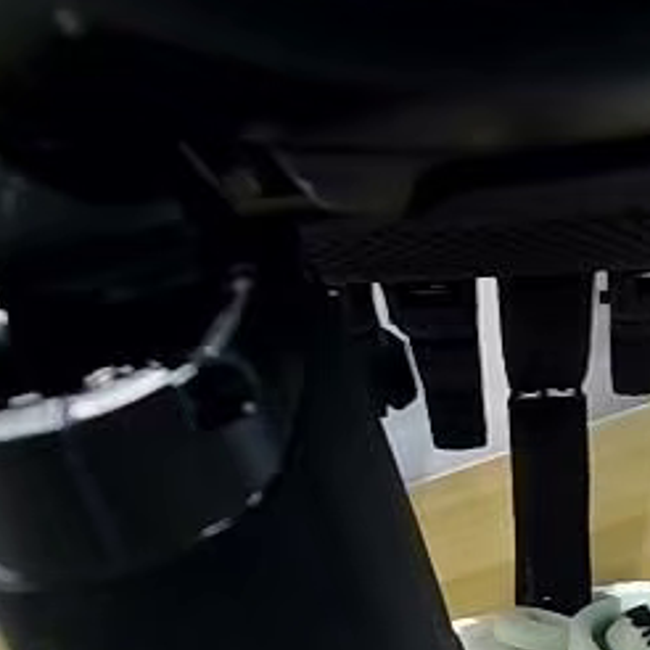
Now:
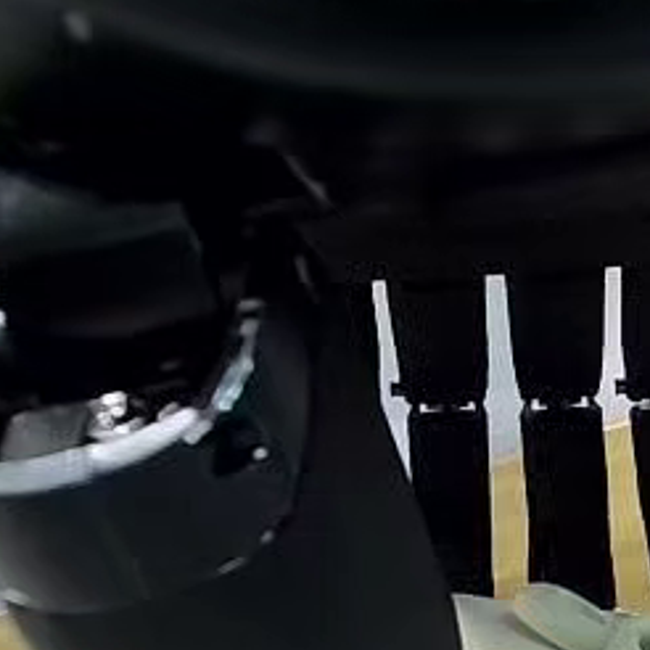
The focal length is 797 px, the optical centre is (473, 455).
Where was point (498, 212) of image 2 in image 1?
on the gripper
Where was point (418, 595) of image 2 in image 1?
on the gripper
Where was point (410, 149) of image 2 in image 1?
on the gripper
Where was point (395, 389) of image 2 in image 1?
hidden
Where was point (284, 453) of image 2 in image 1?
on the gripper
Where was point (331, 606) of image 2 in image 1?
on the gripper
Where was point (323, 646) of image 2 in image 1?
on the gripper
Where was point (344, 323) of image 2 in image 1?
on the gripper
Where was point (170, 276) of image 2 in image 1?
on the gripper
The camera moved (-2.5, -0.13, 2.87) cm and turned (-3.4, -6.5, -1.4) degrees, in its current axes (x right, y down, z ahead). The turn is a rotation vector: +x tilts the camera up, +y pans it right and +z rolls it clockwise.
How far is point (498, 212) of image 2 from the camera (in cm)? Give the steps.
In image 1: it moves with the camera, so can't triangulate
Depth by eye ≈ 6.0 cm
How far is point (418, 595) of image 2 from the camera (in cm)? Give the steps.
In image 1: it moves with the camera, so can't triangulate
Depth by eye ≈ 7.0 cm
